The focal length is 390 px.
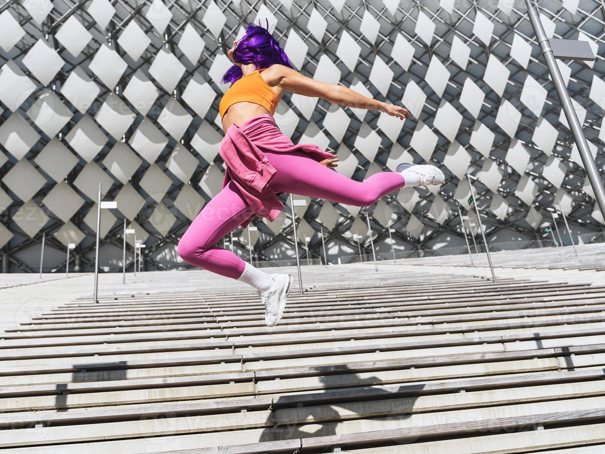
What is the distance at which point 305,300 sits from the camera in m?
6.14

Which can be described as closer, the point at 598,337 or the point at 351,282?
the point at 598,337

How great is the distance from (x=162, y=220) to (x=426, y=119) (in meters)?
23.6

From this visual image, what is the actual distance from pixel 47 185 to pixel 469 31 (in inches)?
1347

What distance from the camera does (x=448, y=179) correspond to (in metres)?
33.8

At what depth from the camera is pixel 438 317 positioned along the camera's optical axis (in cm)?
436

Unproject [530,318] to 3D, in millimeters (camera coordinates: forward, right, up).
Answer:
(4007, 2378, -957)

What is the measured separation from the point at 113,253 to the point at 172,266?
444cm

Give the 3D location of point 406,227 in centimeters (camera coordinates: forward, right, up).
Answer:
(3380, 904, -2)

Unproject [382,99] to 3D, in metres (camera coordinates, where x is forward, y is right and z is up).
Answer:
(31.66, 6.50, 10.38)

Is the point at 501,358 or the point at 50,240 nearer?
the point at 501,358

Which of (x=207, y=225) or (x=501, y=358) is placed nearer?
(x=207, y=225)

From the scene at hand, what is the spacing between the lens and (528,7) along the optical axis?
8.77ft

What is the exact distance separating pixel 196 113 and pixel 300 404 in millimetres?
28087

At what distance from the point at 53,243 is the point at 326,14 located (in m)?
26.7

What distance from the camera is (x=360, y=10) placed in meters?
30.9

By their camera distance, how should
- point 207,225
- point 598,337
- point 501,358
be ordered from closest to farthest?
1. point 207,225
2. point 501,358
3. point 598,337

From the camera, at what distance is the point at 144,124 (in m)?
26.4

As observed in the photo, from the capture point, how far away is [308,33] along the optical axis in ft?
101

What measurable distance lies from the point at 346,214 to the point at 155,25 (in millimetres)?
19652

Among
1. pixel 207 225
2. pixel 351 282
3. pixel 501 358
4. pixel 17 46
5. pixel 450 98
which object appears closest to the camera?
pixel 207 225

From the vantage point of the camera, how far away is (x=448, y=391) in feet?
7.74

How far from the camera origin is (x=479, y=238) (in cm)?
3505
